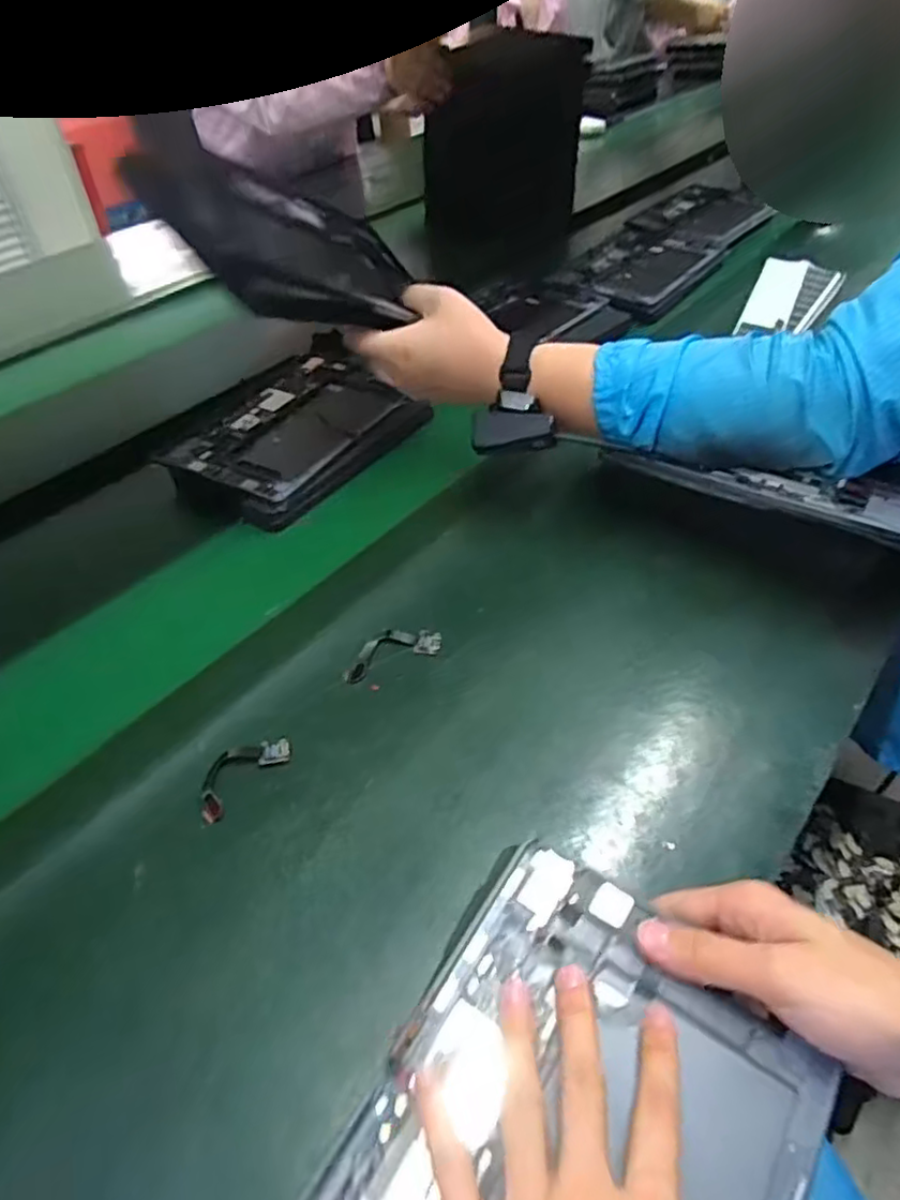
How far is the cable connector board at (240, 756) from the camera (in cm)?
46.5
